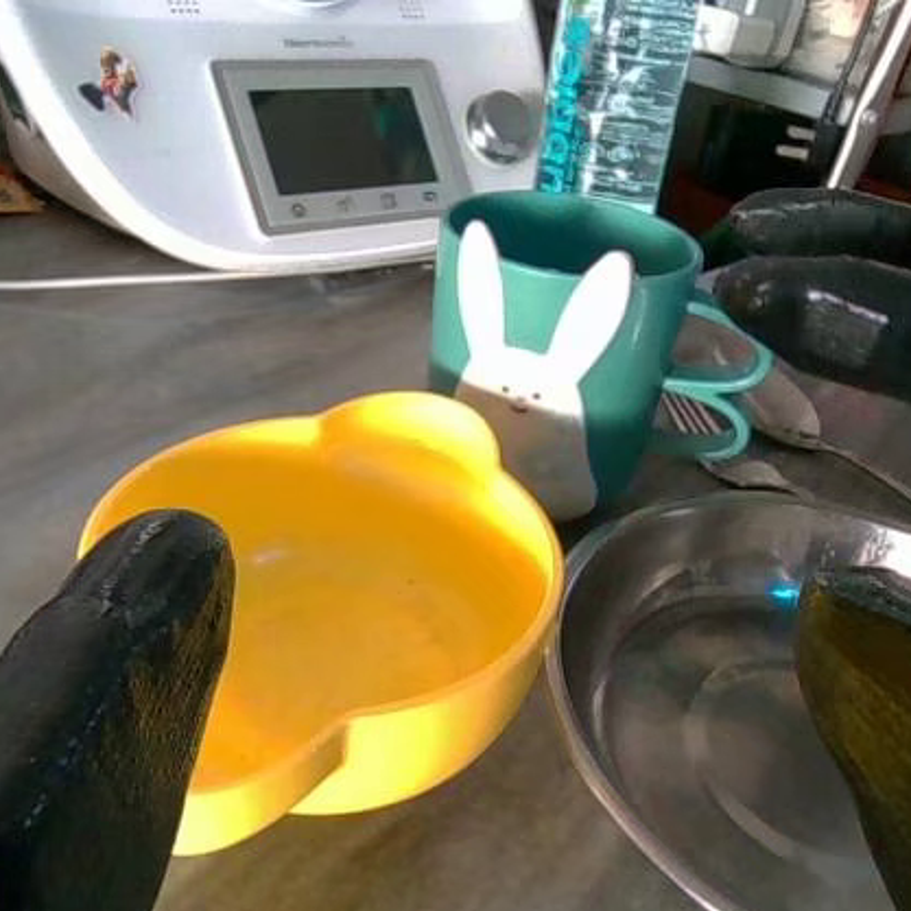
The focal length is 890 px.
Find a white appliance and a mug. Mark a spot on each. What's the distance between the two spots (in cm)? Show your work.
White appliance: pixel (258, 136), depth ≈ 41.0 cm
Mug: pixel (564, 293), depth ≈ 23.9 cm
Difference across the image ≈ 16.8 cm
Depth difference = 41.0 - 23.9 = 17.1 cm
Distance = sqrt(difference across the image^2 + depth difference^2) = sqrt(16.8^2 + 17.1^2) = 24.0 cm
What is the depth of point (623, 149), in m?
0.44
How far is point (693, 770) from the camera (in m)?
0.21
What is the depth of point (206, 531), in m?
0.09
